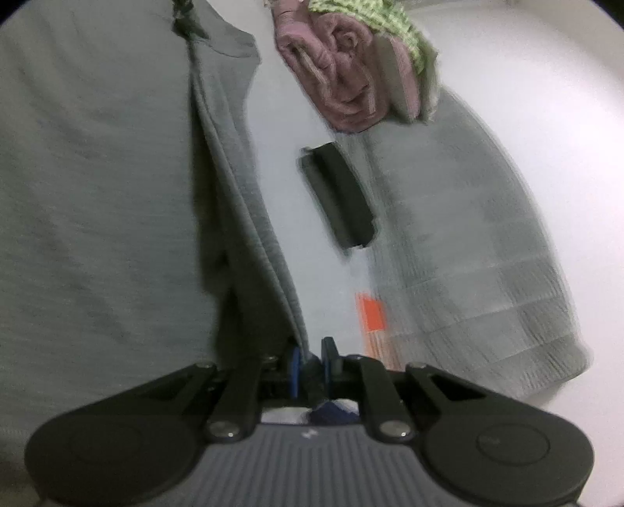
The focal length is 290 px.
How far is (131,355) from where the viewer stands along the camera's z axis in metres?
0.111

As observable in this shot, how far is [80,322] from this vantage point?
0.090 metres

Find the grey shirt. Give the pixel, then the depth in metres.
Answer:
[98, 195], 0.112 metres

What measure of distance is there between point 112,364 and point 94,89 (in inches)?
6.07

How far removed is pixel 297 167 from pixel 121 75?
360 mm

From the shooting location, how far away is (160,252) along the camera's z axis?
0.148 metres

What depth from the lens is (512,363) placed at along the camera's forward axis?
0.625 meters

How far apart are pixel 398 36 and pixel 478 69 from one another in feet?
2.998

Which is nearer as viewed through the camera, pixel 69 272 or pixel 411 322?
pixel 69 272

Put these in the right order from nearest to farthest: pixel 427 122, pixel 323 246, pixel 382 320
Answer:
pixel 323 246 → pixel 382 320 → pixel 427 122

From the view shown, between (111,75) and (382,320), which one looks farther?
(382,320)

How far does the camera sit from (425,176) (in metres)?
0.904

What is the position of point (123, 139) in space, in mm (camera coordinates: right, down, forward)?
(-110, -80, 132)

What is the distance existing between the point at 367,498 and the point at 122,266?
0.449 feet

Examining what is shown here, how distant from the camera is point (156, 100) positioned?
0.165 meters

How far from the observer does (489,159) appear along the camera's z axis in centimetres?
89.4

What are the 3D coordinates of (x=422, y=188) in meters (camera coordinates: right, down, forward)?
(0.373, -0.283, 0.883)

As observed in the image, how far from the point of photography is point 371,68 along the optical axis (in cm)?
81.0
